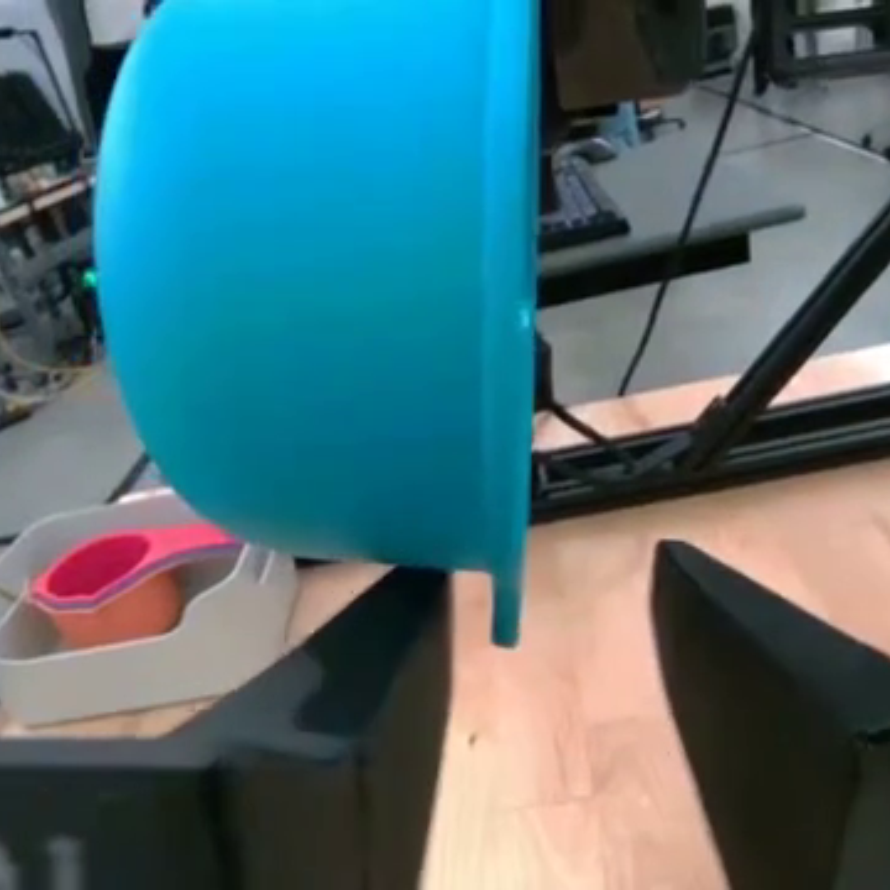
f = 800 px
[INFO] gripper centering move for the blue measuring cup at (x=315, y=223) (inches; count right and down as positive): [-1, -2]
